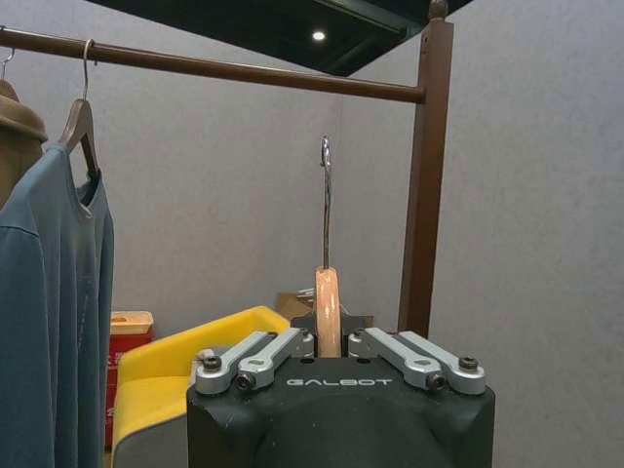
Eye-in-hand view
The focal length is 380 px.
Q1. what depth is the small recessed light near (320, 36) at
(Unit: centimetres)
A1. 491.2

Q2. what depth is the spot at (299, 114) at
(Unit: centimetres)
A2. 238.8

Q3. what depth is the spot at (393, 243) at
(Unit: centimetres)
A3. 192.7

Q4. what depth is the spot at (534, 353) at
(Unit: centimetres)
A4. 123.3

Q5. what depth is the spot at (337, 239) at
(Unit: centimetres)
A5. 239.1

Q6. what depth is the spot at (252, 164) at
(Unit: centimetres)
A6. 227.8

